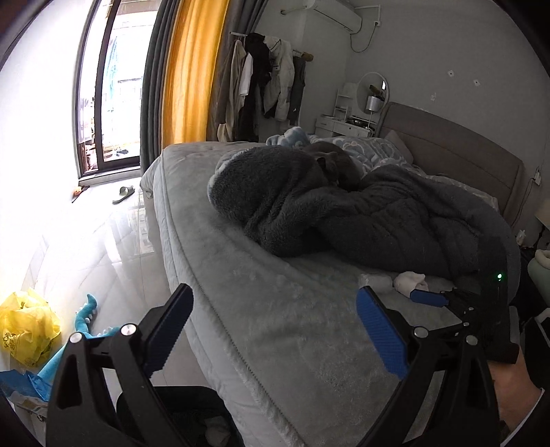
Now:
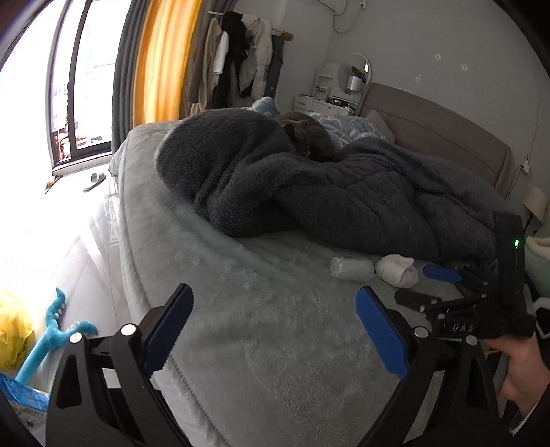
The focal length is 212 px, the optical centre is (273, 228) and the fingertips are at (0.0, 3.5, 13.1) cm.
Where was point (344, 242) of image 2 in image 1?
[369, 261]
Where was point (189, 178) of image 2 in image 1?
[243, 207]
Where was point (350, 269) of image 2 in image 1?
[373, 283]
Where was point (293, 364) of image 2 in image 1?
[333, 353]
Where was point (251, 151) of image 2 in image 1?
[295, 186]
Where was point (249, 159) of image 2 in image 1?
[294, 193]
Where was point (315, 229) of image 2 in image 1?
[345, 251]
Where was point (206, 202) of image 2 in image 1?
[257, 227]
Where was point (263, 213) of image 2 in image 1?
[305, 238]
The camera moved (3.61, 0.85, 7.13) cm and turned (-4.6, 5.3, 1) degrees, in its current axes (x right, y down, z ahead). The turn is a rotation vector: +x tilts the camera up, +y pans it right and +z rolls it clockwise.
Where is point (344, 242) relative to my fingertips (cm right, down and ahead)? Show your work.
Same point in image 1: (369, 261)
Lens distortion: small
Corrected for the turn = (369, 261) rotated by (4.6, -5.3, -1) degrees = (346, 241)
Disparity in x = 346 - 344 = 2 px, too small to triangulate
Depth by eye ≈ 32.2 cm
Right of the camera ≈ 11.3 cm
Down from the camera ≈ 2.2 cm
Offset = (right, down, depth) - fingertips = (11.3, 2.2, 32.2) - (0.0, 3.5, 13.1) = (11.3, -1.3, 19.1) cm
Between the fingers? no
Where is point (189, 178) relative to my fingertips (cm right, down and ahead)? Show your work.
Same point in image 1: (243, 207)
Lens distortion: too large to triangulate
Depth by eye ≈ 30.0 cm
Right of the camera ≈ -12.8 cm
Down from the camera ≈ -7.6 cm
Offset = (right, down, depth) - fingertips = (-12.8, -7.6, 30.0) - (0.0, 3.5, 13.1) = (-12.8, -11.1, 16.9) cm
Between the fingers? no
